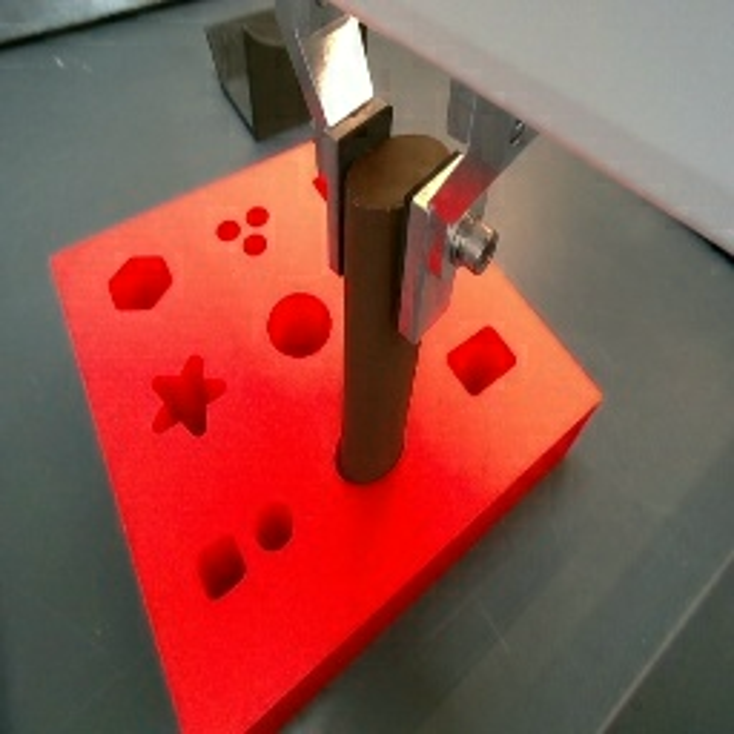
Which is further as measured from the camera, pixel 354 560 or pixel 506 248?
pixel 506 248

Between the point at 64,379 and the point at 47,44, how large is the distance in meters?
0.346

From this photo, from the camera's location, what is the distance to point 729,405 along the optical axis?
11.87 inches

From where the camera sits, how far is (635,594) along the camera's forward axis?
0.241 meters

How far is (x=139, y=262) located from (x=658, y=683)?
32.6 cm

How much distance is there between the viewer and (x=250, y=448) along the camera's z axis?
21.5 cm

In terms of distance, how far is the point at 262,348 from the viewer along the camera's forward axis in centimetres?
24.2

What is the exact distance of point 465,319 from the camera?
259 mm

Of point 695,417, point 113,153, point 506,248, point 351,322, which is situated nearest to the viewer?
point 351,322

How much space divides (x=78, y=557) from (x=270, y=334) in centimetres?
13.5

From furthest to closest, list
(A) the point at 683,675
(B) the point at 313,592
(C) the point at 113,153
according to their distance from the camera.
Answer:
(C) the point at 113,153
(A) the point at 683,675
(B) the point at 313,592

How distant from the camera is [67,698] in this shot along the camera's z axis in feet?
0.678

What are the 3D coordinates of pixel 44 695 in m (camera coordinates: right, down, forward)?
(-0.146, 0.113, 0.207)

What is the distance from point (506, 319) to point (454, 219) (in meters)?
0.161

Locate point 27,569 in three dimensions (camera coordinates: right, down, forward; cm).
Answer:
(-17.2, 7.8, 23.1)

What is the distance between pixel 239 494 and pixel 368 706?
97mm

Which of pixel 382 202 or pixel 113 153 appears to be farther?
pixel 113 153

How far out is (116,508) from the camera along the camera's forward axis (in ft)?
0.815

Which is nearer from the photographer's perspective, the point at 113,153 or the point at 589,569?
the point at 589,569

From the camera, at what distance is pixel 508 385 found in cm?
23.9

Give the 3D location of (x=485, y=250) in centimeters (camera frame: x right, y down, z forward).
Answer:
(3.2, -2.2, 11.1)

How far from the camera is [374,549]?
7.75 inches

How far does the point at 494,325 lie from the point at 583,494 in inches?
3.72
